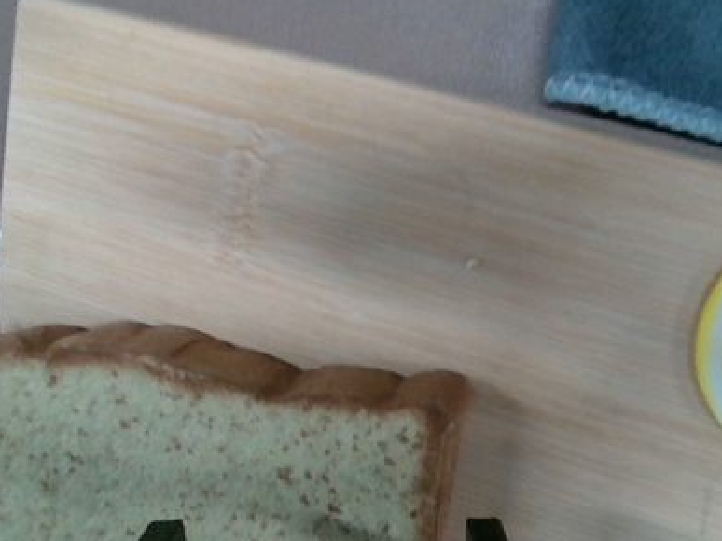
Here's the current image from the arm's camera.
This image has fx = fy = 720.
Comparing how far the spot at (x=224, y=185) and the spot at (x=618, y=47) are from the camera, the nearer is the spot at (x=618, y=47).
The range from the camera to the spot at (x=2, y=467) is 19.5 centimeters.
Measured point to point, the spot at (x=618, y=47) and the spot at (x=224, y=185) are 9.4 centimeters apart.
By my estimate, the spot at (x=137, y=299) is 19.2 centimeters from the camera.
As the crow flies, the spot at (x=137, y=299) to the spot at (x=303, y=64) is 7.6 centimeters.
